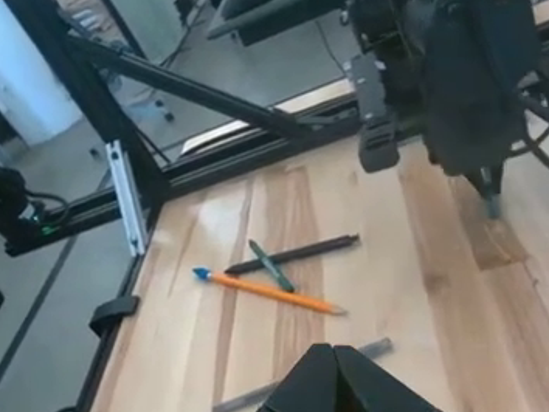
| the dark green pen @ (267, 260) from gripper fingertips | 39.8 centimetres |
